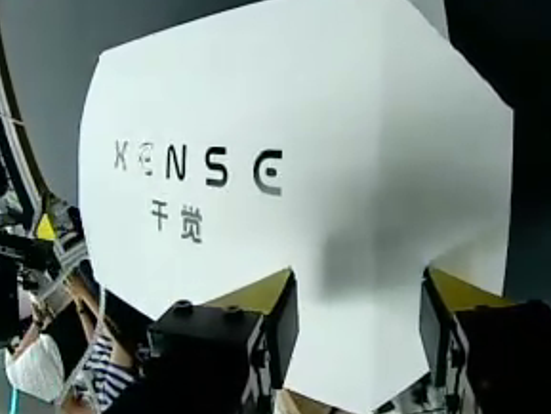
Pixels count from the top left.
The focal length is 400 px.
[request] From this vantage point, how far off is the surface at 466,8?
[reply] Close to 119mm.
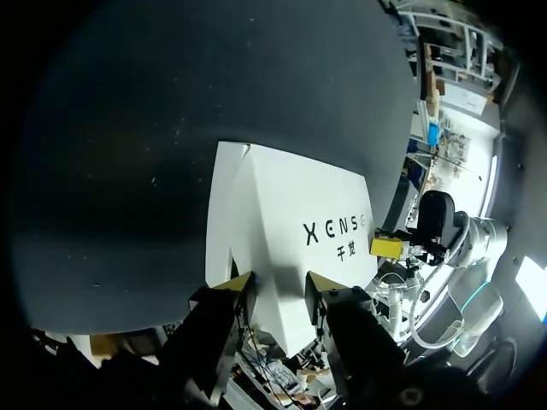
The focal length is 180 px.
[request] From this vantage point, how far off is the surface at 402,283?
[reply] Close to 1155mm.
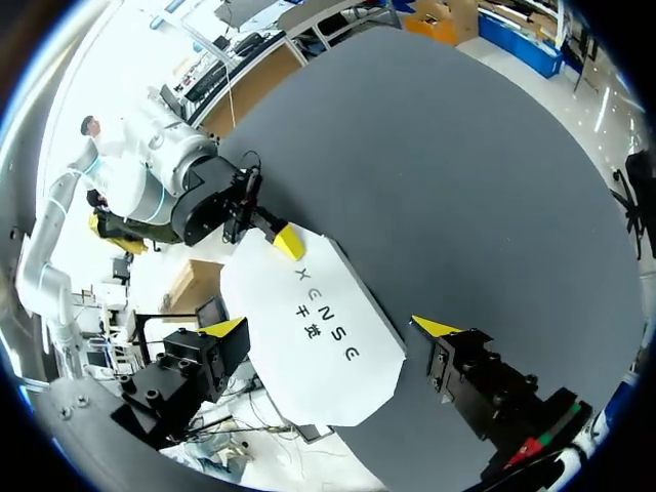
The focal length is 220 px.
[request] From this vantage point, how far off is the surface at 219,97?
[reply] Close to 883mm.
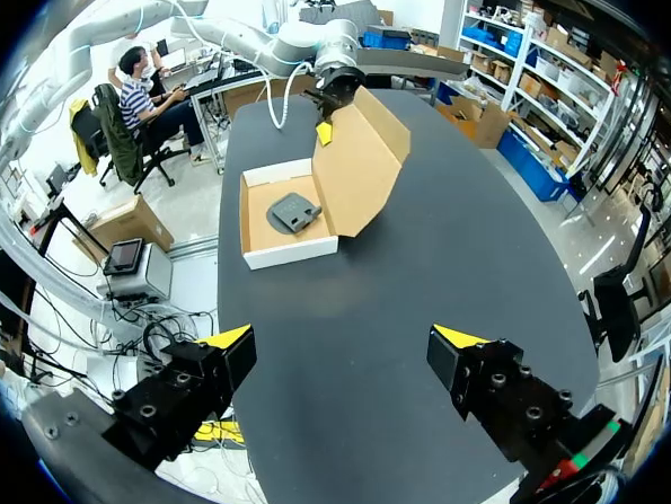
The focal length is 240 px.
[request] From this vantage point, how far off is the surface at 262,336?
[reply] Close to 302mm.
